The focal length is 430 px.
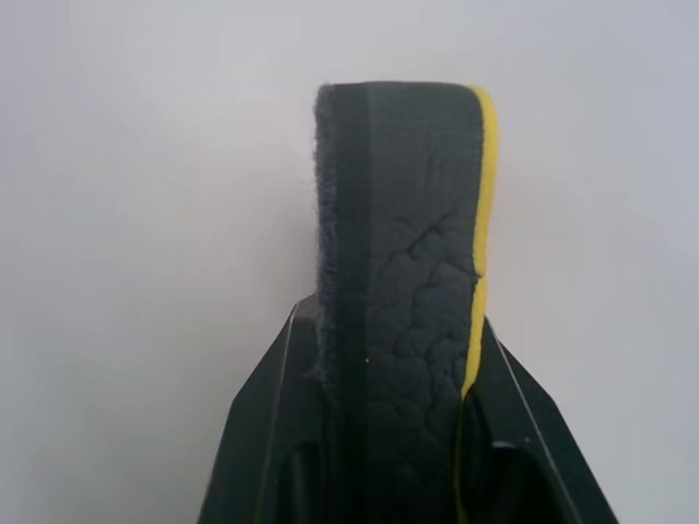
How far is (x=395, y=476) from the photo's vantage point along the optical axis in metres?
0.06

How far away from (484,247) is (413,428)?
2.7 cm

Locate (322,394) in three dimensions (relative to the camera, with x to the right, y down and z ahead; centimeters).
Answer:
(-0.3, 1.9, 6.0)

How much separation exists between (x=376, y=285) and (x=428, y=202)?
0.53 inches

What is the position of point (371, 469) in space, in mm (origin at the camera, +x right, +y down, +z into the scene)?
(4, 29, 60)

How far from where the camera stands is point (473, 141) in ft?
0.20

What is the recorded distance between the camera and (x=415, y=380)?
59 millimetres

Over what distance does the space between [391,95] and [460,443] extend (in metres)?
0.05

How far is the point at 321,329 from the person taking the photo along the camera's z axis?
0.198 ft

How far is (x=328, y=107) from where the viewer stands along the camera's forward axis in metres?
0.06

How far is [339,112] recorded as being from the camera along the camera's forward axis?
0.06 metres

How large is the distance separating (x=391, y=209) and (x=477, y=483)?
1.51 inches

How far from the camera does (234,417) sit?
0.190ft

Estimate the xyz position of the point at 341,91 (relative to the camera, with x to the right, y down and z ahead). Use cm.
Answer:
(0.0, -2.5, 6.2)

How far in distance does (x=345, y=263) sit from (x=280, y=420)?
22 mm

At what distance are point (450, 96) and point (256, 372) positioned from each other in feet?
0.16

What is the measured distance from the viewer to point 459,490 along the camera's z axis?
60 mm

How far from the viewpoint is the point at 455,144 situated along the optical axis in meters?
0.06
